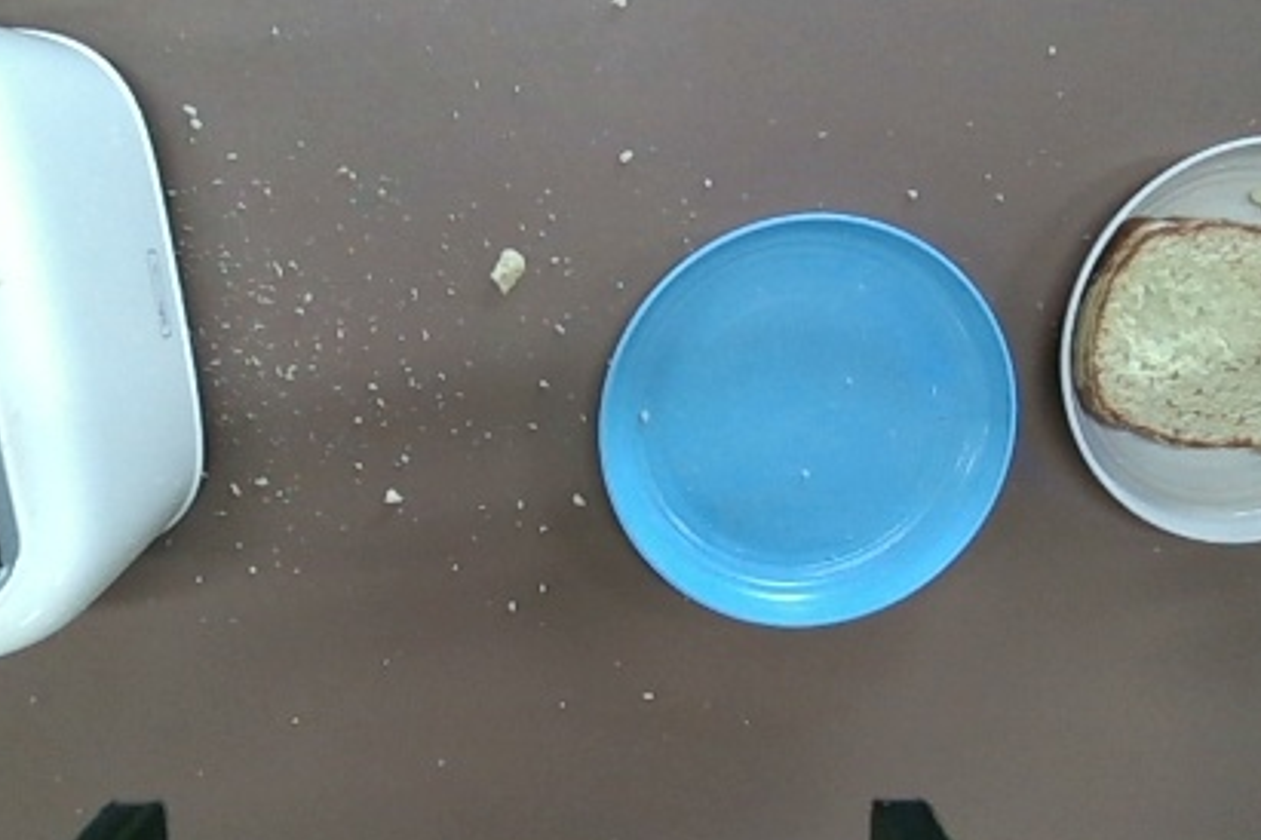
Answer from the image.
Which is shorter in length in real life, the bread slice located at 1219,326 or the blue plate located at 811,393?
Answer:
The bread slice
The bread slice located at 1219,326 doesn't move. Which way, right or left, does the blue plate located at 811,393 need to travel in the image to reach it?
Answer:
Right
